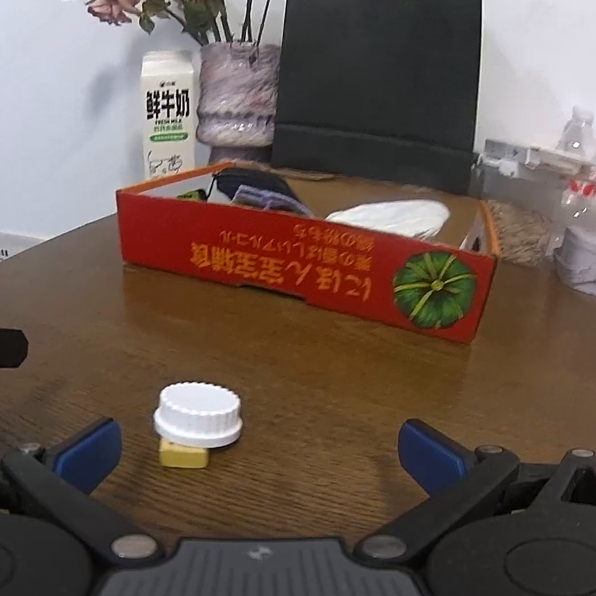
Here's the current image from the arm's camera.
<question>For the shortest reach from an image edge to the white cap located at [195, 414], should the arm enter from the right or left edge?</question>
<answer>left</answer>
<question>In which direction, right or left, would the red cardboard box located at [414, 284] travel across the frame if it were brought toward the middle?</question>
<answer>left</answer>
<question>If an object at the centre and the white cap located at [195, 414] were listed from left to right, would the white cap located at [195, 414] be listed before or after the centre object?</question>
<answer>before</answer>
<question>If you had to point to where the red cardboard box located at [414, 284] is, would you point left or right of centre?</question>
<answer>right</answer>
